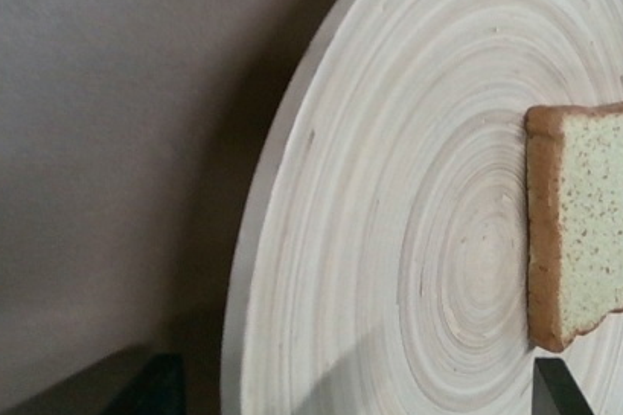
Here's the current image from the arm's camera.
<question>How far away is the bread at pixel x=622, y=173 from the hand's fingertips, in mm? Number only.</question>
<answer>184</answer>
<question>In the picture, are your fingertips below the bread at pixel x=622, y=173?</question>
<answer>yes</answer>
